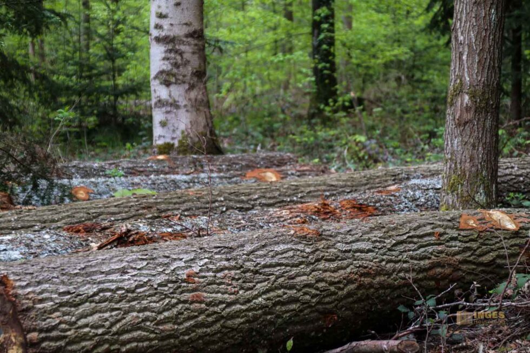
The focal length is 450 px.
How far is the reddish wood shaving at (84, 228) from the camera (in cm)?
382.0
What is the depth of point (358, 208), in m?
4.58
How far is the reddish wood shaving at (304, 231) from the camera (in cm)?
310.7
